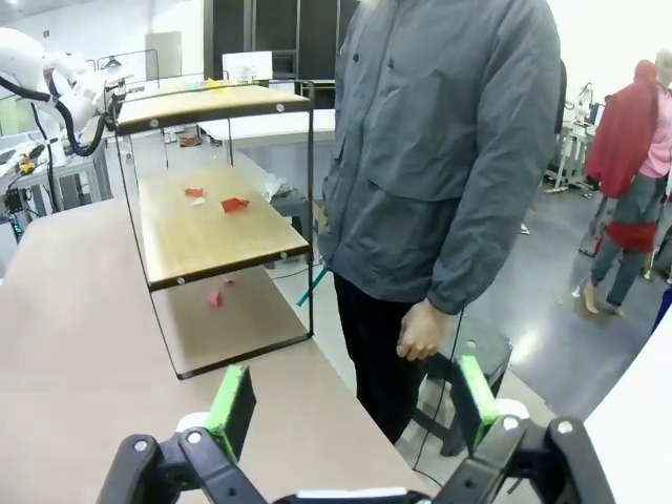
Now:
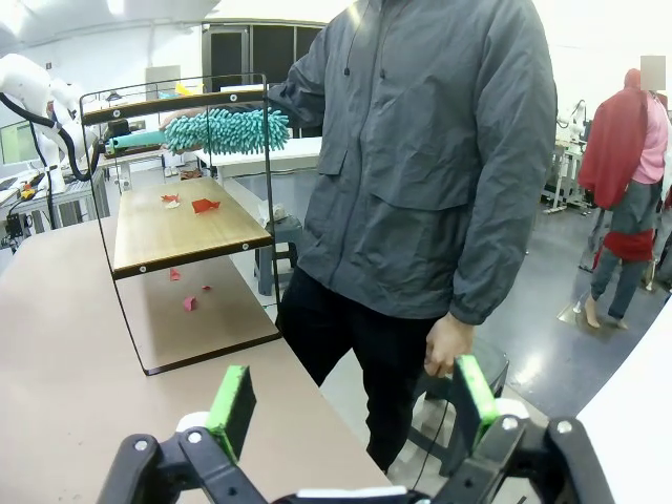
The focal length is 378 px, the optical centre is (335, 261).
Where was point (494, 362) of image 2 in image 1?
[497, 347]
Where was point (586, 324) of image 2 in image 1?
[584, 309]
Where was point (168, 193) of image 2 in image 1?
[191, 186]
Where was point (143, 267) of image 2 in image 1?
[181, 278]
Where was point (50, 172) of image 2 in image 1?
[51, 145]
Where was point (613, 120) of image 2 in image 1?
[623, 111]
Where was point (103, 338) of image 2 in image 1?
[128, 338]
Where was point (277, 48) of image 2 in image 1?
[281, 14]
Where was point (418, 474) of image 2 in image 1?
[418, 451]
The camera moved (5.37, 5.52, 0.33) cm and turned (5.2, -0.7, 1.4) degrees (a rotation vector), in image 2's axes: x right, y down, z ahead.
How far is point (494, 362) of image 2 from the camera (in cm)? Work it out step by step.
In image 1: (497, 347)
Lens distortion: too large to triangulate
Depth by eye ≈ 116.8 cm
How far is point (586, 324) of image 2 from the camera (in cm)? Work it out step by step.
In image 1: (584, 309)
Lens distortion: too large to triangulate
Depth by eye ≈ 192.9 cm
